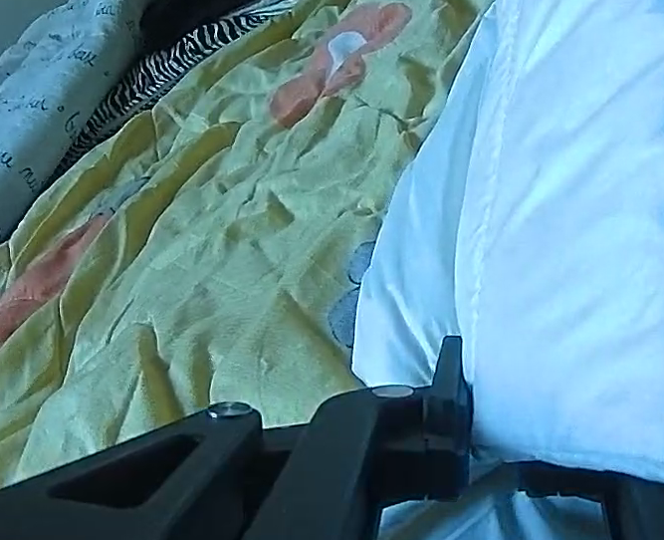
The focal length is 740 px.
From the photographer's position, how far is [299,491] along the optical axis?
79mm

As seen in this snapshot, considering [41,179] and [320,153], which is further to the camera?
[41,179]

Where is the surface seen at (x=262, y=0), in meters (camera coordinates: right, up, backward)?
(-0.074, 0.256, -0.688)

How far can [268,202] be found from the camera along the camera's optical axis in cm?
27.9

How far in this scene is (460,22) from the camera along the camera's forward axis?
314mm

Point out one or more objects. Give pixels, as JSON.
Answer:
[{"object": "yellow bedspread", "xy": [152, 233]}]

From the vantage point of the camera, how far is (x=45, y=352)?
12.66 inches

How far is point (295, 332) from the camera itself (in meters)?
0.212

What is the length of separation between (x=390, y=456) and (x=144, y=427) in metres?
0.129

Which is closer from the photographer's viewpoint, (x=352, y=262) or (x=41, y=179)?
(x=352, y=262)

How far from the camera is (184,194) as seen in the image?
0.367 meters

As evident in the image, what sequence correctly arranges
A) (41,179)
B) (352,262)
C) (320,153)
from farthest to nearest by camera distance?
(41,179) → (320,153) → (352,262)

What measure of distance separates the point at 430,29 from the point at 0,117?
53.7 cm

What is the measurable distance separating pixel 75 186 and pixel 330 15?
8.85 inches

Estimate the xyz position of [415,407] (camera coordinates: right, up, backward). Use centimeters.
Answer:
(1.1, -1.9, -10.3)

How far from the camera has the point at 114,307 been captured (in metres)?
0.314

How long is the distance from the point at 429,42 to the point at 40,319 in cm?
22.0

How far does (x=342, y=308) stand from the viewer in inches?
8.32
